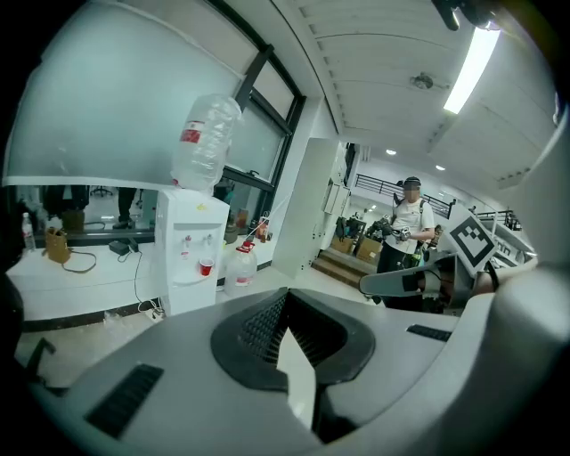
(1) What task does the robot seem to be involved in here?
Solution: It may be getting a drink from the water dispenser, though its gripper isn't touching it yet.
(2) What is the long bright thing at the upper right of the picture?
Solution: A ceiling light
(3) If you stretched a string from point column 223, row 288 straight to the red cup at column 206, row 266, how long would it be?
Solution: ~0.67 m
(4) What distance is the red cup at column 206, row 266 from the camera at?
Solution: ~0.63 m
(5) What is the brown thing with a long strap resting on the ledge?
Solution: A handbag
